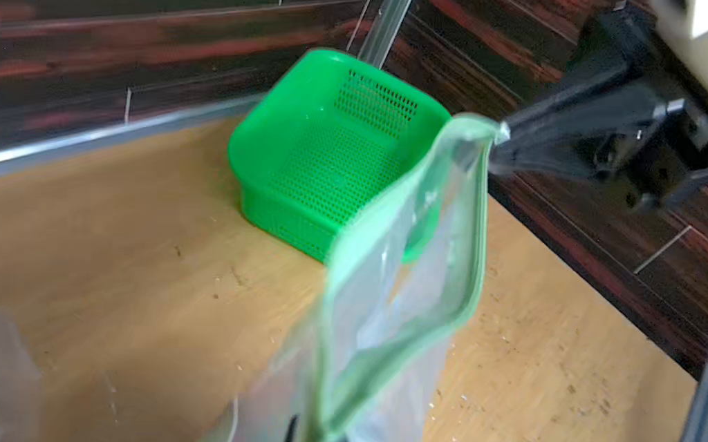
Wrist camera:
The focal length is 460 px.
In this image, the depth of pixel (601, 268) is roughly 80 centimetres.
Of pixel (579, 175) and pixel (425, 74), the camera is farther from pixel (425, 74).
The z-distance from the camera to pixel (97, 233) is 49 centimetres.
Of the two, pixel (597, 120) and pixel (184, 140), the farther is pixel (184, 140).
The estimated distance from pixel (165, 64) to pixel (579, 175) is 53 centimetres.
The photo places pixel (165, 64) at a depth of 60 centimetres.
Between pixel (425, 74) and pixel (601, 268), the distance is 42 centimetres.
